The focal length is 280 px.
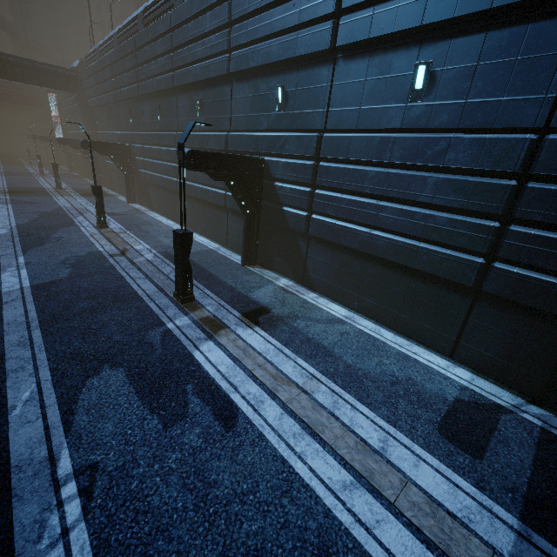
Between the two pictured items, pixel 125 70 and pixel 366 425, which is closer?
pixel 366 425

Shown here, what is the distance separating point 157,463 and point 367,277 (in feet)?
25.8

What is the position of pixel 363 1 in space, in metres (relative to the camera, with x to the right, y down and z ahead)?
(2.41, -7.87, 7.91)

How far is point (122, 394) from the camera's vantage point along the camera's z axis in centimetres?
586

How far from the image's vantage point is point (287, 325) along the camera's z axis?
900 centimetres

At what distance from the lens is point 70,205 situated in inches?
874

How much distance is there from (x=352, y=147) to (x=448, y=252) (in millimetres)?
4426

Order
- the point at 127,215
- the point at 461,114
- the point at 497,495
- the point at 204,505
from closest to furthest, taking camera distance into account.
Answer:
the point at 204,505, the point at 497,495, the point at 461,114, the point at 127,215

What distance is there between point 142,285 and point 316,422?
26.9 feet

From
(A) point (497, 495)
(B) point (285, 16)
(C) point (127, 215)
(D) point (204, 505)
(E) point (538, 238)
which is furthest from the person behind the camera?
(C) point (127, 215)

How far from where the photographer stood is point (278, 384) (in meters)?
6.57

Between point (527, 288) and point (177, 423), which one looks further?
point (527, 288)

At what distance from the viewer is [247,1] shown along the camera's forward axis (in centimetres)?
1109

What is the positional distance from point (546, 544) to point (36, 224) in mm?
23098

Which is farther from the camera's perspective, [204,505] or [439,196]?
[439,196]

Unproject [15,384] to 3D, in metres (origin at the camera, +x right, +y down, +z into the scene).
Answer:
(-5.51, 2.21, 5.83)

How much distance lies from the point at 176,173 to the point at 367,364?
1722 cm

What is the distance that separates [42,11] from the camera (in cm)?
6788

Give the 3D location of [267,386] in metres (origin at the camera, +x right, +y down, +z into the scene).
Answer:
(-0.25, 2.52, 6.47)

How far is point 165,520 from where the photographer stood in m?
3.95

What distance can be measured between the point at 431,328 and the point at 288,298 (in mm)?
4909

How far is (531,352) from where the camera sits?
679cm

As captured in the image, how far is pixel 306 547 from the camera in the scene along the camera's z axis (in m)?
3.83
